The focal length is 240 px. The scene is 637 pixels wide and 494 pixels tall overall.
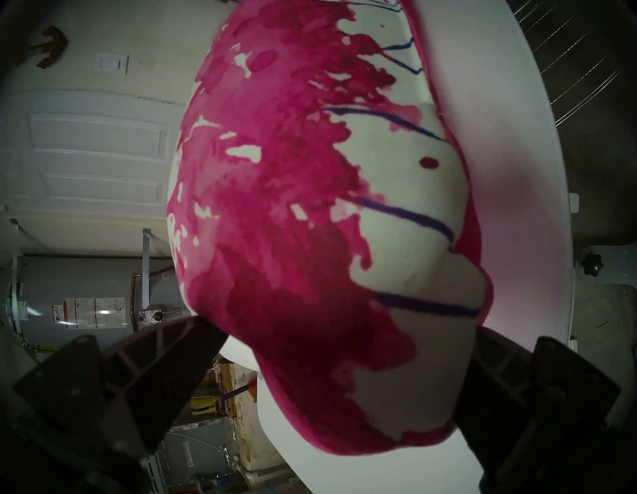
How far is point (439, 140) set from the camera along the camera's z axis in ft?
0.212

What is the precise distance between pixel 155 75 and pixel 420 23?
0.842 m

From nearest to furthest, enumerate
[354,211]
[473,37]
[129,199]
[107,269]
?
[354,211]
[473,37]
[129,199]
[107,269]

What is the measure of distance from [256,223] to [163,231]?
168.5 centimetres

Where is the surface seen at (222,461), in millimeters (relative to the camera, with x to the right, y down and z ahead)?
(-561, 1279, 1208)

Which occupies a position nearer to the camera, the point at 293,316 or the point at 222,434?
the point at 293,316

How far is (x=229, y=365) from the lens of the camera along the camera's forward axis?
1.381 meters

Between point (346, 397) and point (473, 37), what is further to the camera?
point (473, 37)

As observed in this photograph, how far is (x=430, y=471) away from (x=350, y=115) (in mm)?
266

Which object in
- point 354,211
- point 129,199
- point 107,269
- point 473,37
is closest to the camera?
point 354,211

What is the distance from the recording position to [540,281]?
0.128m

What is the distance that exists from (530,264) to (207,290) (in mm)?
179

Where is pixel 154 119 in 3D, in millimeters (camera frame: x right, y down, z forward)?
(-622, -480, 827)

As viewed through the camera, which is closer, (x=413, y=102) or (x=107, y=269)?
(x=413, y=102)

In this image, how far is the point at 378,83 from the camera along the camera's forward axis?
7.3 cm

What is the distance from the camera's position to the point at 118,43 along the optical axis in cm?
51.4

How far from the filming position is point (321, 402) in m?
0.066

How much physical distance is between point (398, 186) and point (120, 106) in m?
1.096

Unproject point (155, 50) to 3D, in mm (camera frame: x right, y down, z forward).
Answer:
(-486, -587, 586)

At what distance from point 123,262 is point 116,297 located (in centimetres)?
30.2

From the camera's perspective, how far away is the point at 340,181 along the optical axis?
63 mm

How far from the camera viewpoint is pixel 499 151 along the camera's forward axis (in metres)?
0.151

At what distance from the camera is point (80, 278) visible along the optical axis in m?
1.245
